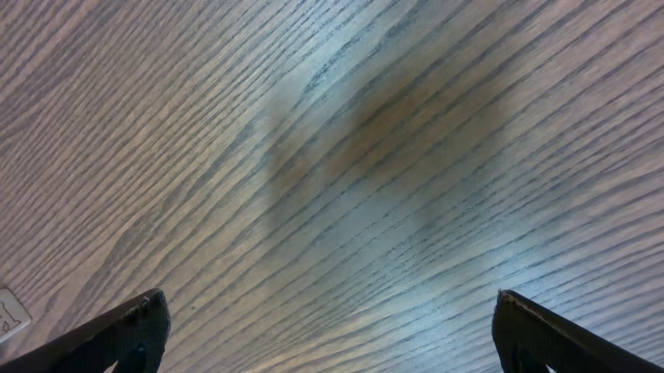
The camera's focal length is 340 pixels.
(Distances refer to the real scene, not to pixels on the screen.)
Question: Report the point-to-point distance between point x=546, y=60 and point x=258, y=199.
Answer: ~14.9 centimetres

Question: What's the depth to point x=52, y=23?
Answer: ~17.0 centimetres

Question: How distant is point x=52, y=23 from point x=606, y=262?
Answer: ~30.2 centimetres

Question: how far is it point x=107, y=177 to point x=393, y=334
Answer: ~18.9 centimetres

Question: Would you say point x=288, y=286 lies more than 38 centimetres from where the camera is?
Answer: no

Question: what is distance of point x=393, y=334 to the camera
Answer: ~19.5 centimetres

